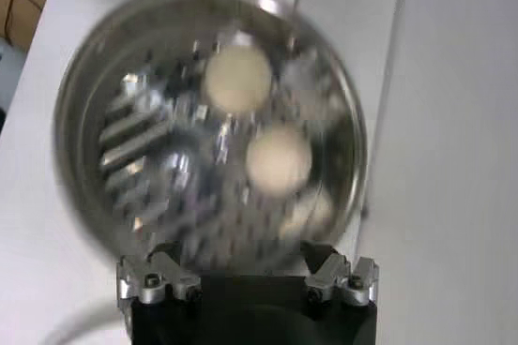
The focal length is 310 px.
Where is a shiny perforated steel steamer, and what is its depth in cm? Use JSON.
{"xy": [151, 147], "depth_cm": 33.0}
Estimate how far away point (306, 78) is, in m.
0.370
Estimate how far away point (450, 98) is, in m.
0.630
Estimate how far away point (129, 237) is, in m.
0.314
